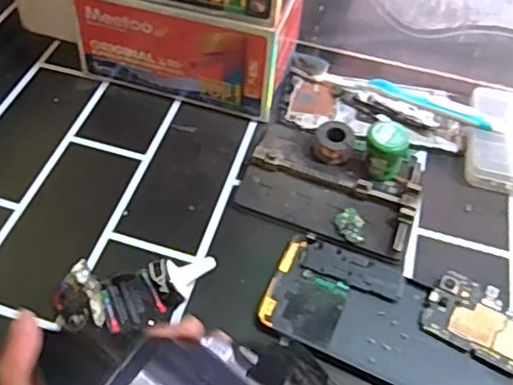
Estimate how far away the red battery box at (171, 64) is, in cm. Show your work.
Opposite edges: (79, 42), (283, 73)
Physical size ~ 18.1 cm
Apparent size = sqrt((283 - 79)**2 + (73 - 42)**2) = 206 px
Focal length ~ 600 px
Depth = focal length * physical size / apparent size = 600 * 18.1 / 206 = 52.7 cm
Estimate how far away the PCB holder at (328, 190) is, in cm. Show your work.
Opposite edges: (248, 162), (417, 212)
Physical size ~ 13.4 cm
Apparent size = sqrt((417 - 248)**2 + (212 - 162)**2) = 176 px
Depth = focal length * physical size / apparent size = 600 * 13.4 / 176 = 45.7 cm
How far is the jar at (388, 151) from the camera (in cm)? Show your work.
Opposite edges: (388, 121), (388, 181)
Physical size ~ 4.6 cm
Apparent size = 181 - 121 = 60 px
Depth = focal length * physical size / apparent size = 600 * 4.6 / 60 = 46.0 cm
